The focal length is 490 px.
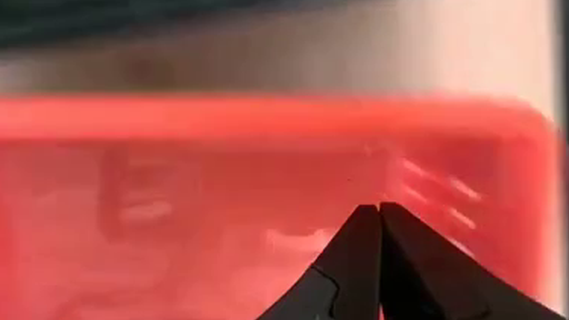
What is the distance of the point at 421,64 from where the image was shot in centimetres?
19.0

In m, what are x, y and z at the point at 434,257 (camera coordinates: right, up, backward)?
(0.024, -0.015, -0.077)

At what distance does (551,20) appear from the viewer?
0.610 feet

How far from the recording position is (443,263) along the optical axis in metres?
0.074

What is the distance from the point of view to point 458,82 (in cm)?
19.2

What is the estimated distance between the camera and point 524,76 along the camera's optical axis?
19.1cm

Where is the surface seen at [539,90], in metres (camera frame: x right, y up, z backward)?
(0.105, 0.029, -0.192)

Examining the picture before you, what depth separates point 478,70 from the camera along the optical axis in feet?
0.626

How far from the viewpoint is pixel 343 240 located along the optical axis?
8.4 centimetres

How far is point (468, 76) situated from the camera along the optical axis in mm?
191

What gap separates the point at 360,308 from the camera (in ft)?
0.201

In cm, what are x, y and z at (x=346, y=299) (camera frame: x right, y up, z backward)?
(0.8, -1.8, -6.3)

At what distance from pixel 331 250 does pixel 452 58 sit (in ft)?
0.452
